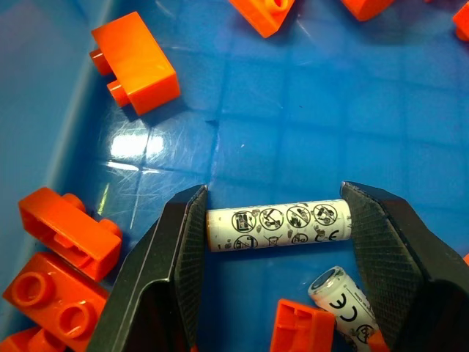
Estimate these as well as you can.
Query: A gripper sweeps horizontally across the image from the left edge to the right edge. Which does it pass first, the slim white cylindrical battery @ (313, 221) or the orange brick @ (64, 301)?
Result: the orange brick
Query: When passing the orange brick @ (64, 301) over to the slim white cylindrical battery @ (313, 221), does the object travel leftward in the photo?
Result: no
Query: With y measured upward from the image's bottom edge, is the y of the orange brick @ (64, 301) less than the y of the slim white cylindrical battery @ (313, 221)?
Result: yes
